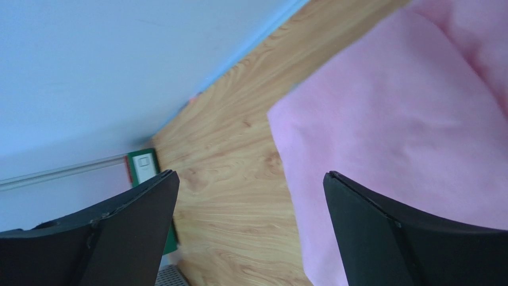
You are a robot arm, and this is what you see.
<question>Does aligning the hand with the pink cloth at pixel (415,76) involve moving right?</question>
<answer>Yes.</answer>
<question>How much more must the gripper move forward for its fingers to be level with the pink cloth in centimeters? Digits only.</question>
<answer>7.5</answer>
